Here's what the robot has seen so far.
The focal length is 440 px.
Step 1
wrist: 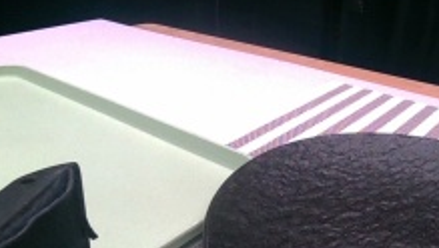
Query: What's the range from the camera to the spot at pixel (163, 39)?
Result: That's 66.1 cm.
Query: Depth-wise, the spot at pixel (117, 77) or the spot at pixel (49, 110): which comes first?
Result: The nearer one is the spot at pixel (49, 110).
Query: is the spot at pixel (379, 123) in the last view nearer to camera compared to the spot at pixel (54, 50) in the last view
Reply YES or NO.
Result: YES.
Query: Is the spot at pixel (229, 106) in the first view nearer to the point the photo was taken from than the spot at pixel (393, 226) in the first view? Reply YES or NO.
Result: NO.
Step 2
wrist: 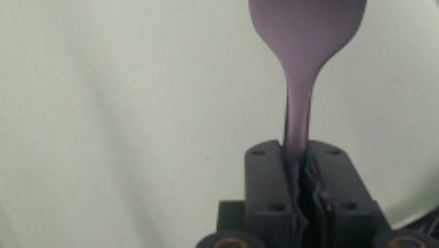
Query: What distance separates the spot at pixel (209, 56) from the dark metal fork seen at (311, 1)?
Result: Looks like 13.2 cm.
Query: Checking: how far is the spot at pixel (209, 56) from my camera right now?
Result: Roughly 22.8 cm.
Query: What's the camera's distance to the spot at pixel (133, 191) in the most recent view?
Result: Looks like 22.0 cm.
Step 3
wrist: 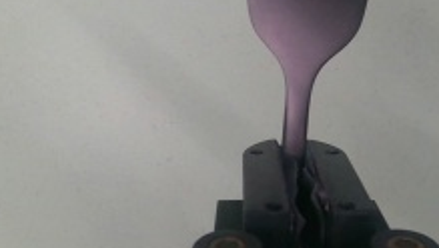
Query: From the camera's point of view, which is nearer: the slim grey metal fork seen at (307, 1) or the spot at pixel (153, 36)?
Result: The slim grey metal fork seen at (307, 1), by the look of it.
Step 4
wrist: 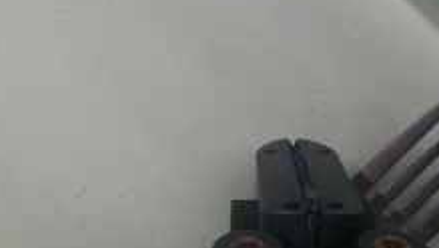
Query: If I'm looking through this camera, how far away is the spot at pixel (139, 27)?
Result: I'd estimate 12.9 cm.
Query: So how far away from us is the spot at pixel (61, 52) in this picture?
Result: 12.9 cm, roughly.
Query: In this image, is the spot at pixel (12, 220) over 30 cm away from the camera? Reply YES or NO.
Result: NO.
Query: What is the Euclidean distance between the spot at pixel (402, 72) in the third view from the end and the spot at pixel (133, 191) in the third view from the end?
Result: 15.1 cm or so.
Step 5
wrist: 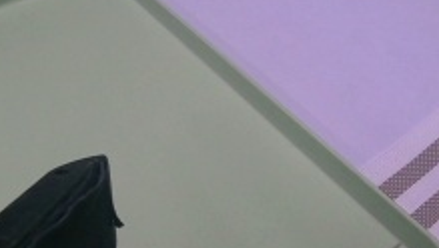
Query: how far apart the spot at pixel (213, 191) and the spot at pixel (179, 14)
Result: Roughly 14.7 cm.
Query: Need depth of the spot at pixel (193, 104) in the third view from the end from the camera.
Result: It's 18.4 cm away.
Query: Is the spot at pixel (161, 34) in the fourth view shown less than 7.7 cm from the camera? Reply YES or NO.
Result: NO.
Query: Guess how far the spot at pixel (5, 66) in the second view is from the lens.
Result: Approximately 23.1 cm.
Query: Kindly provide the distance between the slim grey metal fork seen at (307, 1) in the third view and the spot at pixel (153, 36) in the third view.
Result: Somewhere around 10.4 cm.
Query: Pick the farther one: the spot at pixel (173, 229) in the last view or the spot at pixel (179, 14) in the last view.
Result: The spot at pixel (179, 14) in the last view, it's more distant.
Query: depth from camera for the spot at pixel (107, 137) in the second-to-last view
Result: Approximately 12.1 cm.
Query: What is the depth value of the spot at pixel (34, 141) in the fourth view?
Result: The depth is 12.2 cm.
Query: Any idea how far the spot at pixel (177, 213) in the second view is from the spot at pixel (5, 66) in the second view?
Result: About 11.5 cm.
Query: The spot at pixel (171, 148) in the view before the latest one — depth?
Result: That's 11.9 cm.
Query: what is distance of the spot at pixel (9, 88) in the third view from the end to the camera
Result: 20.4 cm or so.
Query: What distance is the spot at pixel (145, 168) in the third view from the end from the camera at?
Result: 18.8 cm from the camera.
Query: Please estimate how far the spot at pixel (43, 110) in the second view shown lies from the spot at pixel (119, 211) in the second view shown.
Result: Close to 6.4 cm.
